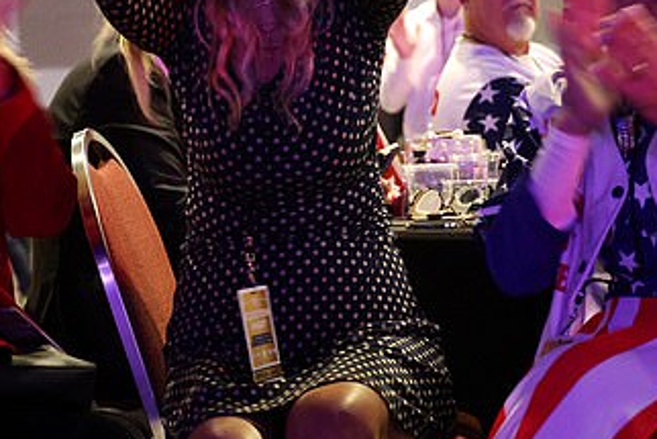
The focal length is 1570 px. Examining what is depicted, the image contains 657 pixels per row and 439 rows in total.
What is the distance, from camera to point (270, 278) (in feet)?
7.58

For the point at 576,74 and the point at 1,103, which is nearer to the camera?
the point at 576,74

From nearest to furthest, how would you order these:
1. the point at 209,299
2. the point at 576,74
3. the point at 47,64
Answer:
the point at 576,74 → the point at 209,299 → the point at 47,64

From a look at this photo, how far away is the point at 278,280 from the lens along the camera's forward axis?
90.9 inches

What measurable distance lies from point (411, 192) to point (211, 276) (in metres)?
0.93

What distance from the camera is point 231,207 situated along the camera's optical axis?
7.77 feet

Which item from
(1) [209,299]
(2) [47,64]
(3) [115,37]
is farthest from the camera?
(2) [47,64]

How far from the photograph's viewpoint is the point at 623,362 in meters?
2.05

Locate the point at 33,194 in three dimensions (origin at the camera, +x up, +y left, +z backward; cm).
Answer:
(4, 46, -242)

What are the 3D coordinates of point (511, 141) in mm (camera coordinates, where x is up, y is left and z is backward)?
(173, -407, -3505)

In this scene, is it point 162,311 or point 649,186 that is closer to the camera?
point 649,186

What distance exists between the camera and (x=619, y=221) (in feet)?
6.99

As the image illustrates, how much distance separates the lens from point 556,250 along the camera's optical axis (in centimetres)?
216

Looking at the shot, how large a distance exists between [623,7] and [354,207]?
51 centimetres

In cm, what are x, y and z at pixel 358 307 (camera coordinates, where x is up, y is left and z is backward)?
(-13, -4, -232)

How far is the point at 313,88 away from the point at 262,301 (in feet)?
1.12

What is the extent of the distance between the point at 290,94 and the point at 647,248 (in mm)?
589

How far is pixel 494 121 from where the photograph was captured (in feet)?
12.2

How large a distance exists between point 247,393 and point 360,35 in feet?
1.97

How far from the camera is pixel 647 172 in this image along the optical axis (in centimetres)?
210

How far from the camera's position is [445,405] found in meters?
2.37

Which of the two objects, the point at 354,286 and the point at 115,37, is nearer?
the point at 354,286

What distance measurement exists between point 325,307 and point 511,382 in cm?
79
